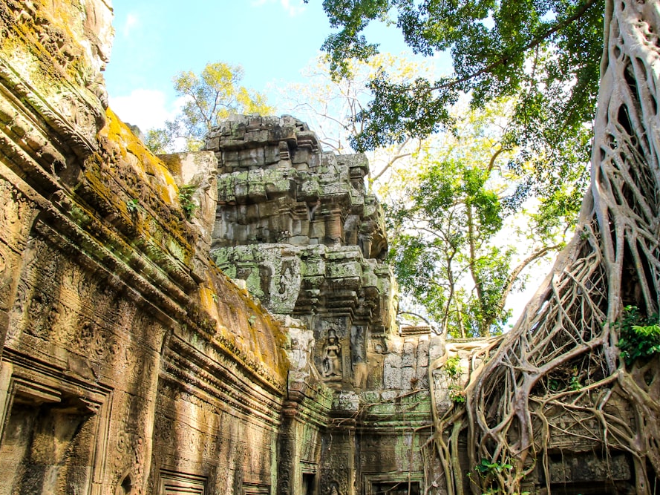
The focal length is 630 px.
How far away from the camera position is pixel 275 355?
5.05m

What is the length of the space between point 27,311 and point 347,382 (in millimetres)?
4696

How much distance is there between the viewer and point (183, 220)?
3199mm

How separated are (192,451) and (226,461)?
51 centimetres

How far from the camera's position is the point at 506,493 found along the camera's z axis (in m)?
5.34

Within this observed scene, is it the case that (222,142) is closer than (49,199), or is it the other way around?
(49,199)

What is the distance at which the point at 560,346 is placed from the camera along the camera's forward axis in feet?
20.3

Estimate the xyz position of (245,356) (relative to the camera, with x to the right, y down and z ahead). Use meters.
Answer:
(-0.56, 0.72, 4.15)

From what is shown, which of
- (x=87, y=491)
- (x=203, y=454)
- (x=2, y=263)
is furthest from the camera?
(x=203, y=454)

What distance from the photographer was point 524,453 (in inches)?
218

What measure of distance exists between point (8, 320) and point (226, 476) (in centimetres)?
235

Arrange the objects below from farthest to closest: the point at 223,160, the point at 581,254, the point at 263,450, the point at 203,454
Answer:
the point at 223,160
the point at 581,254
the point at 263,450
the point at 203,454

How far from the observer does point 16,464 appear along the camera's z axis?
7.13ft

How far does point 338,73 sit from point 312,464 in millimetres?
6954

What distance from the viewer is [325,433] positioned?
6001mm

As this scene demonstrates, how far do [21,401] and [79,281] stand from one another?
1.56 ft

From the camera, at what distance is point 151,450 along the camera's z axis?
2.76m

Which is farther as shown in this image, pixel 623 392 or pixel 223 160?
pixel 223 160

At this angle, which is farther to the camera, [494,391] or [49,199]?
[494,391]

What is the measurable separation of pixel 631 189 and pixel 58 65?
20.1 feet

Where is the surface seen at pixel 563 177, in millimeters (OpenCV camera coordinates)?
(3979, -1187, 10656)

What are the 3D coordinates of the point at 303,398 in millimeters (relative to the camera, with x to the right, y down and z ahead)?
(-220, 1243, 5186)

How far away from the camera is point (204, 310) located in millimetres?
3533
